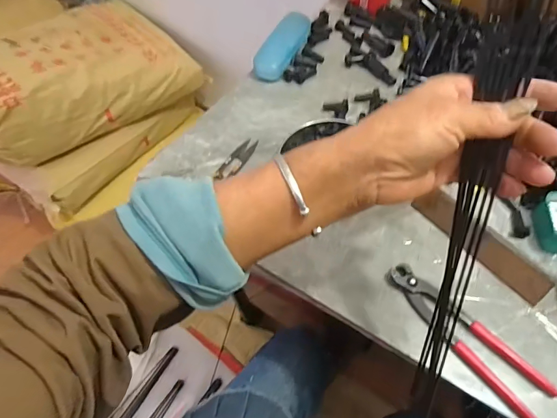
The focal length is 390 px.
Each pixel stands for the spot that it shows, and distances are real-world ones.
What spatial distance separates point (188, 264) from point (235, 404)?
39.4 centimetres

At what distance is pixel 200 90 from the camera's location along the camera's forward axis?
131.8 cm

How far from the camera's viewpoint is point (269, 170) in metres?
0.25

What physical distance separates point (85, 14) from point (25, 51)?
0.24 metres

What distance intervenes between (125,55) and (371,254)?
1.06 m

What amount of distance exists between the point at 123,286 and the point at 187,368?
103.1cm

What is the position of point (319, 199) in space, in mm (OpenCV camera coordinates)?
(27, -6, 241)

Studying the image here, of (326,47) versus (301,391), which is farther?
(326,47)

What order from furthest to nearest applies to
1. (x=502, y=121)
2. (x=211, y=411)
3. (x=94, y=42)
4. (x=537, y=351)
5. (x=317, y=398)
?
1. (x=94, y=42)
2. (x=317, y=398)
3. (x=211, y=411)
4. (x=537, y=351)
5. (x=502, y=121)

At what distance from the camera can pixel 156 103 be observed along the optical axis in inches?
49.20

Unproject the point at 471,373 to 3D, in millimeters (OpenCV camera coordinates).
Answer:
(200, 170, 376)

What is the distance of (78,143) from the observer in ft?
3.85

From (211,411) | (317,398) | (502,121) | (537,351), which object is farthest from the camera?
(317,398)

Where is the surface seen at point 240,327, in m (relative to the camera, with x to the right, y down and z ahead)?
(-0.109, 0.359, 1.178)

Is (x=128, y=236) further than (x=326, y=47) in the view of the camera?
No

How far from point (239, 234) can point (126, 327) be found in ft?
0.30

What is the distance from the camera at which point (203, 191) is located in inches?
10.06

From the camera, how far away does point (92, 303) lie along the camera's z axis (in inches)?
9.42

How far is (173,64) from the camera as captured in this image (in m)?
1.25

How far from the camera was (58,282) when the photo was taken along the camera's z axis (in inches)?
9.44

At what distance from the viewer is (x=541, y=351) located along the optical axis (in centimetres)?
38.1

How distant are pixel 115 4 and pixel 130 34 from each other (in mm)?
163

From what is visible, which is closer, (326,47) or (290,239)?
(290,239)
